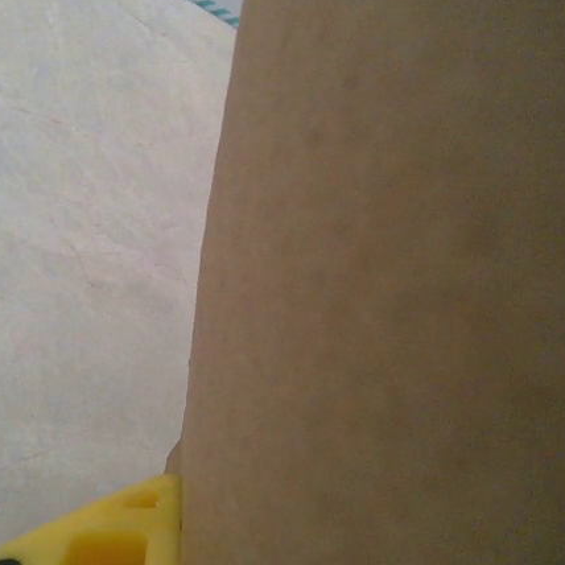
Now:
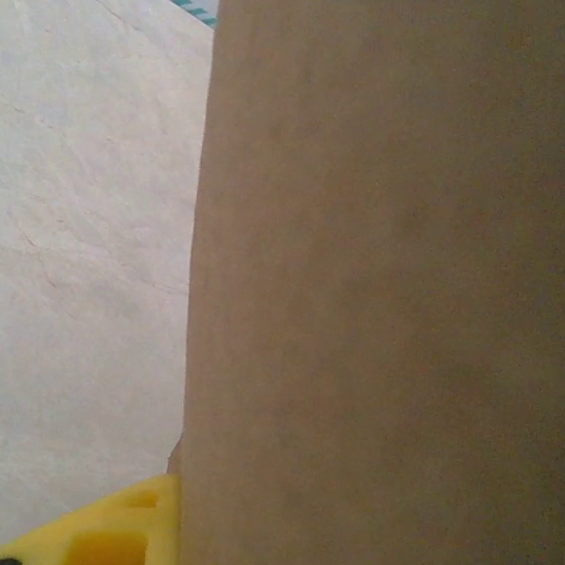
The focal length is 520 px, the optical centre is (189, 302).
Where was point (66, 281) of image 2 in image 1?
[105, 282]
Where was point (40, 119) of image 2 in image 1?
[75, 129]
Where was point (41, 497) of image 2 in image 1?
[89, 481]
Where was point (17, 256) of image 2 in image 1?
[60, 260]
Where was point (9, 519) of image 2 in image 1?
[62, 501]
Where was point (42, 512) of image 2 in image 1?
[91, 496]
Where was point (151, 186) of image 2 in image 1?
[181, 188]
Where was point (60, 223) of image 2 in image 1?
[97, 227]
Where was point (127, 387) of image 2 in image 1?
[164, 380]
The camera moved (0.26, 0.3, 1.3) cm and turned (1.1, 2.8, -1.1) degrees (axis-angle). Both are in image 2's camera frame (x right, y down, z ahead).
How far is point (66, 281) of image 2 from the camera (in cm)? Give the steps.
Match in image 1: (105, 282)
Lens distortion: small
Corrected for the turn = (105, 282) rotated by (-1.1, -2.8, 1.1) degrees = (79, 290)
Disparity in x = 79 - 66 = 13 px
Pixels from centre = 79 - 189 = -110 px
Depth = (focal length · move right - pixels from centre · move ahead) / disparity = (520 · 0.26 - (-110) · 1.3) / 13 = (135.2 - (-143)) / 13 = 278.2 / 13 = 21.4 cm
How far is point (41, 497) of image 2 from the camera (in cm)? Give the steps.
Match in image 1: (89, 481)
Lens distortion: small
Corrected for the turn = (89, 481) rotated by (-1.1, -2.8, 1.1) degrees = (58, 492)
Disparity in x = 58 - 41 = 17 px
Pixels from centre = 58 - 189 = -131 px
Depth = (focal length · move right - pixels from centre · move ahead) / disparity = (520 · 0.26 - (-131) · 1.3) / 17 = (135.2 - (-170.3)) / 17 = 305.5 / 17 = 18.0 cm
